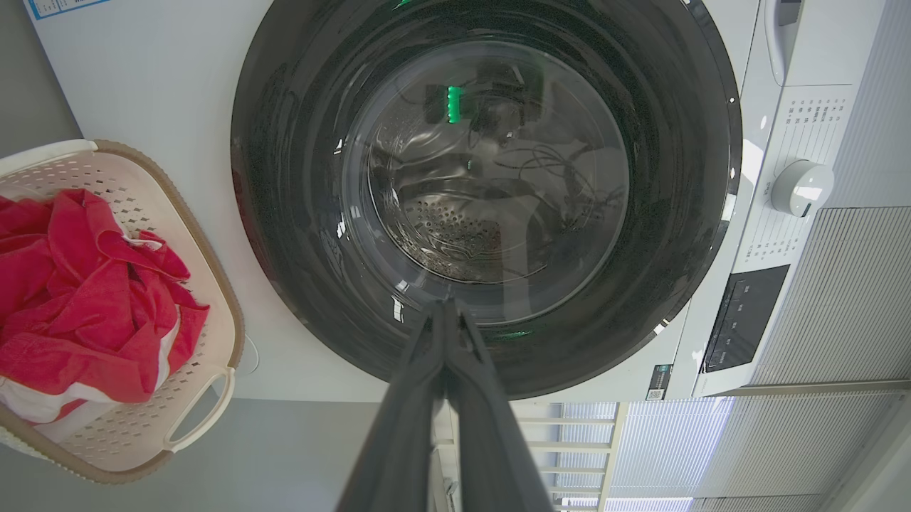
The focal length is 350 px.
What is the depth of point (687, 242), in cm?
31.0
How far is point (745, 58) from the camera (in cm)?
26.1
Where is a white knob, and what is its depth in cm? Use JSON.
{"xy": [801, 187], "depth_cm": 29.6}
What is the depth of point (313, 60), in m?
0.26
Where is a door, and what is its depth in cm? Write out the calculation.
Position in the image: (298, 212)
Edge pixels: (245, 199), (724, 199)
Span in pixels = 724 - 245 = 479 px
Real span ~ 41.8 cm
Distance = focal length * real span / span in pixels = 350 * 41.8 / 479 = 30.5 cm
